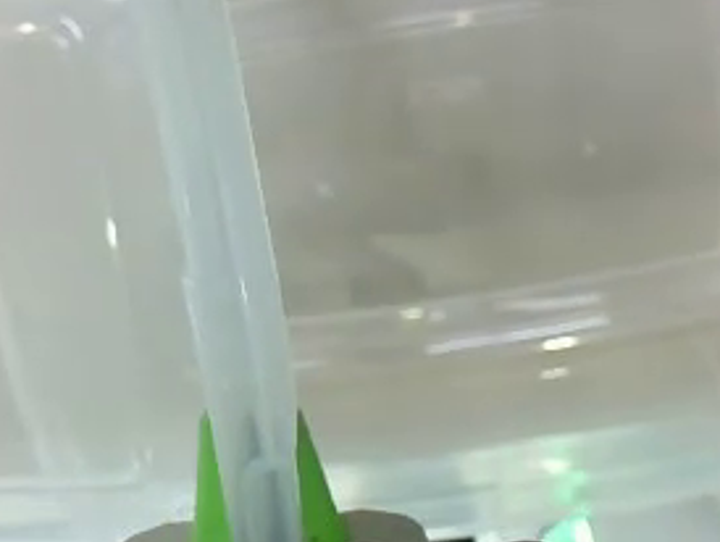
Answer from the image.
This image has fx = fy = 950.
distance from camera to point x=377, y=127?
It's 37.9 cm away.
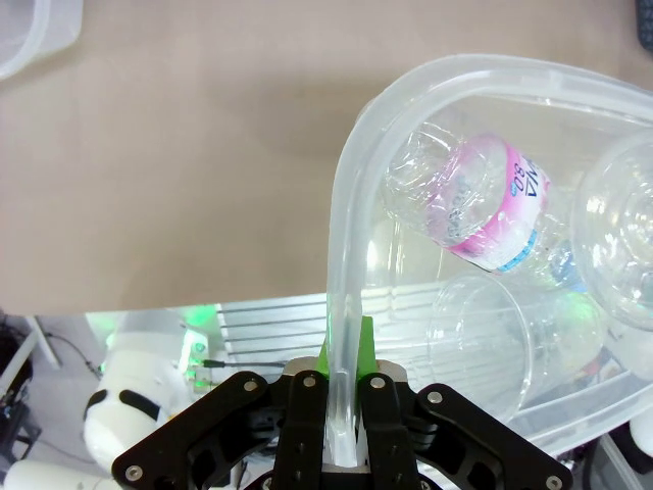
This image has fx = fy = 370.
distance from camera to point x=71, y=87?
It's 26.6 cm away.
